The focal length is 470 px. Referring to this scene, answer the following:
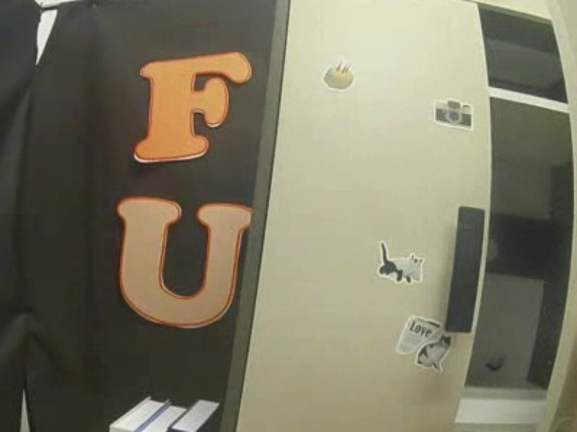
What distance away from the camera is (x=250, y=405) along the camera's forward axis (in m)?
0.490

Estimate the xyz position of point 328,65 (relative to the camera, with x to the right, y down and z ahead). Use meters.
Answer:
(0.055, -0.211, 0.545)

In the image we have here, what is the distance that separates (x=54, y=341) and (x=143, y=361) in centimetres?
25.2

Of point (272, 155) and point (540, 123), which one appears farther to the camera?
point (540, 123)

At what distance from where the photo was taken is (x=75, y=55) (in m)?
1.124

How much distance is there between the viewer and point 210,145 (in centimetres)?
107.0

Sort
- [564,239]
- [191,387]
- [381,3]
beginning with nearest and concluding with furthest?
[381,3] → [564,239] → [191,387]

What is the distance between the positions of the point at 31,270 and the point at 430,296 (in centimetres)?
97.9

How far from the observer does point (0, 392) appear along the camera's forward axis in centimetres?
90.6

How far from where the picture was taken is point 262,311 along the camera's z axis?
0.502 m

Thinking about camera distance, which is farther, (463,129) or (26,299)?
(26,299)

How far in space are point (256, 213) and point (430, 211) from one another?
0.646 ft

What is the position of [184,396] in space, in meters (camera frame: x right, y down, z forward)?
(-0.238, 0.488, 1.001)

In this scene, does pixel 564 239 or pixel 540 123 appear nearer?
pixel 540 123

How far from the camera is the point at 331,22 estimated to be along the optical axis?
558 millimetres

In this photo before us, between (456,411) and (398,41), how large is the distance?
0.516 metres

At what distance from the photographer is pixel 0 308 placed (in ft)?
3.181

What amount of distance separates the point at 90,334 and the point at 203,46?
0.883 metres

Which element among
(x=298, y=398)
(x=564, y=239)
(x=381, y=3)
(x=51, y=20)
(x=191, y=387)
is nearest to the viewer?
(x=298, y=398)

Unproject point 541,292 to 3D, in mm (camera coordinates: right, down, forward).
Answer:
(484, 149, 772)

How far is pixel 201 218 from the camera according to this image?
1.048 metres

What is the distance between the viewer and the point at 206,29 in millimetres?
1126

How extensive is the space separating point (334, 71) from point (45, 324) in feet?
3.193
